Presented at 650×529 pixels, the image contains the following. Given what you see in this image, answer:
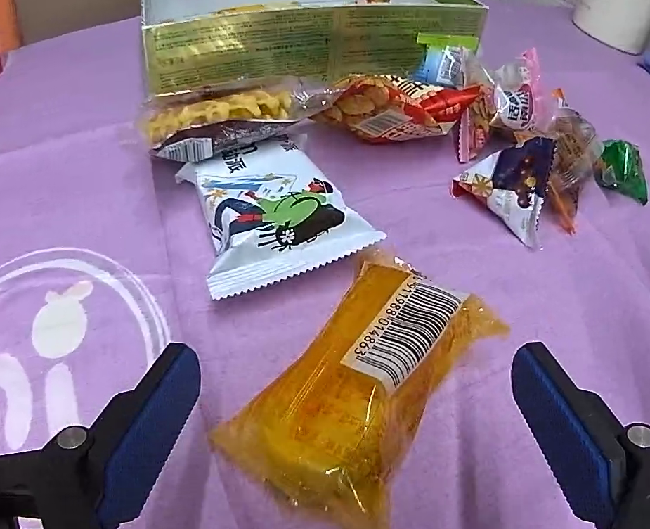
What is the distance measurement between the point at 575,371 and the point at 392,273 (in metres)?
0.11

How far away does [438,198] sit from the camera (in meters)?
0.24

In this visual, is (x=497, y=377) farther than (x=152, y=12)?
No

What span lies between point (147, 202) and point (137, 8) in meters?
0.67

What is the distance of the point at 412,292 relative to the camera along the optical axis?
151 millimetres

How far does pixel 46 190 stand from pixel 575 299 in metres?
0.32

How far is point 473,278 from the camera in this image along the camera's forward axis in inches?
8.25

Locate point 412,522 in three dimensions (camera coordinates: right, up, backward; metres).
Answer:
(0.030, -0.096, -0.138)

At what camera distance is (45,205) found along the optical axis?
221mm

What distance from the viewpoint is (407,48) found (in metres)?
0.31

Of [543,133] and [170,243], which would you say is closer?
[170,243]

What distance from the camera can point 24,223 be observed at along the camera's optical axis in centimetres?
21.1

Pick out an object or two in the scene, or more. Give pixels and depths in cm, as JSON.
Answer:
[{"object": "open green box", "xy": [313, 30], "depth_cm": 27.2}, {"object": "purple tablecloth", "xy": [3, 227], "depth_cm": 20.8}, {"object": "yellow snack pack", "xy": [362, 396], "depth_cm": 12.8}, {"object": "white packet", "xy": [277, 220], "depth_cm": 18.4}]

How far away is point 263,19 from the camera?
25.3 cm

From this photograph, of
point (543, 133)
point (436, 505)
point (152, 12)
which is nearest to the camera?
point (436, 505)

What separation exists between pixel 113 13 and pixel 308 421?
0.83 metres

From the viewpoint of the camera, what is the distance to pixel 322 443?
12.3 cm

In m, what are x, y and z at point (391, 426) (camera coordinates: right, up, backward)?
(0.020, -0.051, -0.127)
